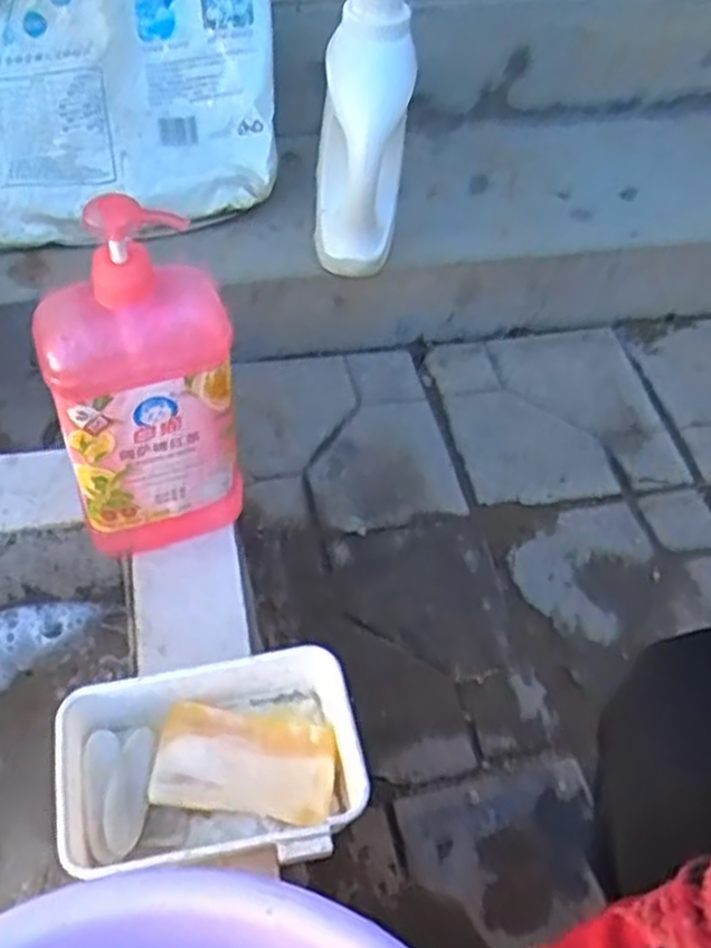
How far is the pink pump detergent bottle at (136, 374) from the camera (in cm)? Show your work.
Opposite edges: (90, 199), (194, 538)
Physical size ≈ 22.9 cm
Size in pixels = √((194 − 90)² + (538 − 199)²) = 355 px
Focal length ≈ 890 px
Depth = focal length × physical size / size in pixels = 890 × 22.9 / 355 = 57.4 cm
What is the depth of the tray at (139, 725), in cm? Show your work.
Opposite edges: (55, 804), (362, 746)
Physical size ≈ 18.7 cm
Size in pixels = √((362 − 55)² + (804 − 746)²) = 312 px
Depth = focal length × physical size / size in pixels = 890 × 18.7 / 312 = 53.3 cm
